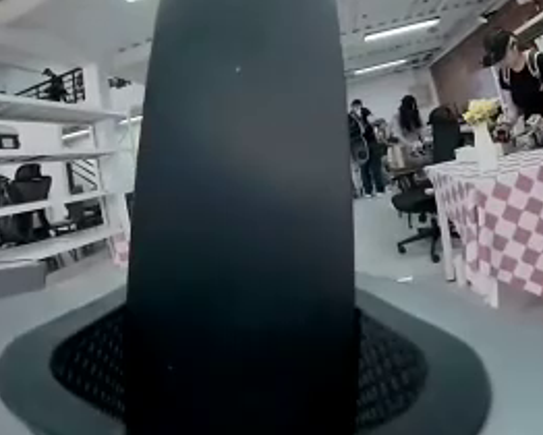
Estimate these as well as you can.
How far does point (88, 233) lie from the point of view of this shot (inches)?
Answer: 117.7
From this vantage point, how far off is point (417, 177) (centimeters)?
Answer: 282.0
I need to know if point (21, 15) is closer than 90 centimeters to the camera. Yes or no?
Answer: No
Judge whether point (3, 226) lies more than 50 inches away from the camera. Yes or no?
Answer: Yes
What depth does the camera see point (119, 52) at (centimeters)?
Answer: 363.0
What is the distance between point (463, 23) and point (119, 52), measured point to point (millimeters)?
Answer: 5532
